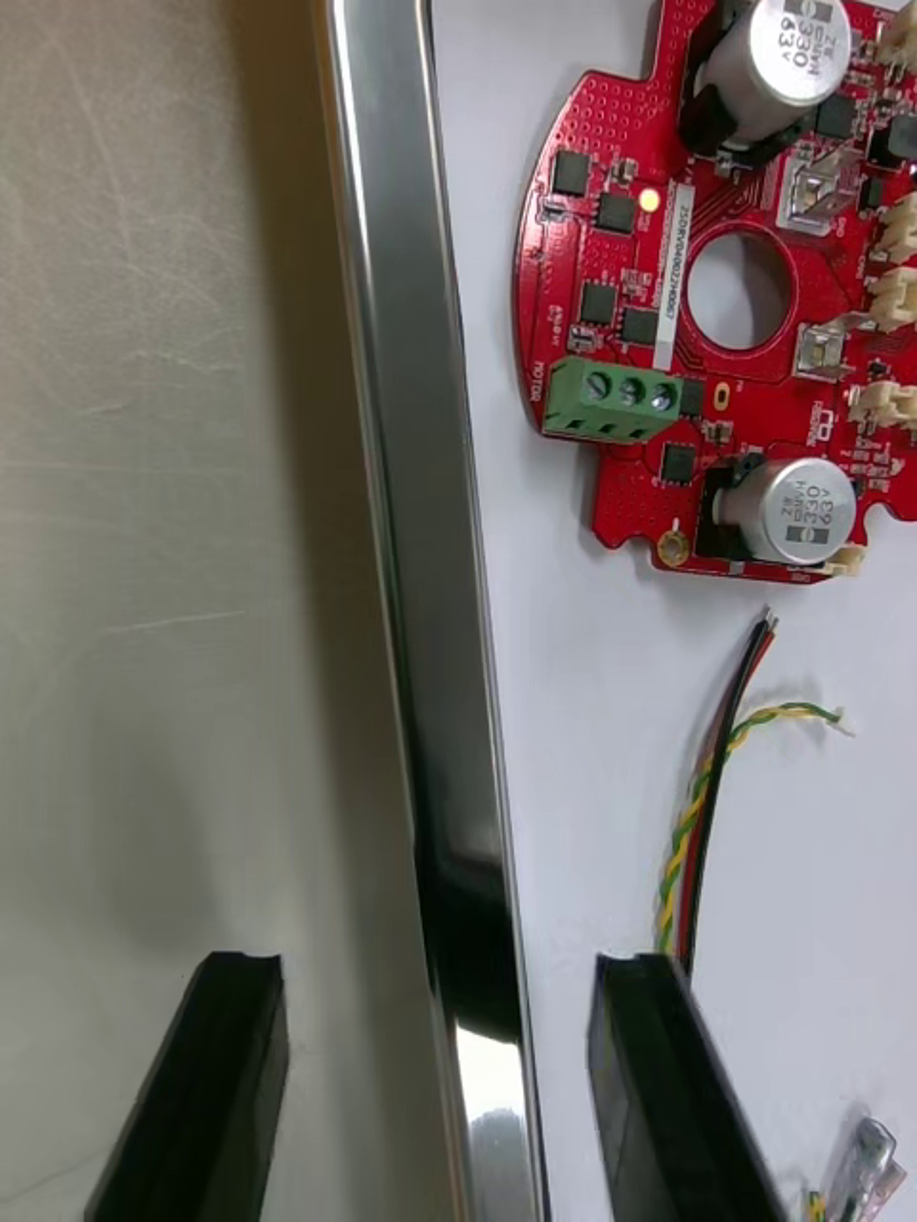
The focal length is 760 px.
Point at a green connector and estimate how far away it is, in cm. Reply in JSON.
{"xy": [577, 396], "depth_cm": 11.1}
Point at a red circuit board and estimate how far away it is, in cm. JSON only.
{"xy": [763, 401], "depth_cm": 13.0}
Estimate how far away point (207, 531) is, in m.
0.104
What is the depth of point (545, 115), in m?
0.112
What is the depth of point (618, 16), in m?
0.114
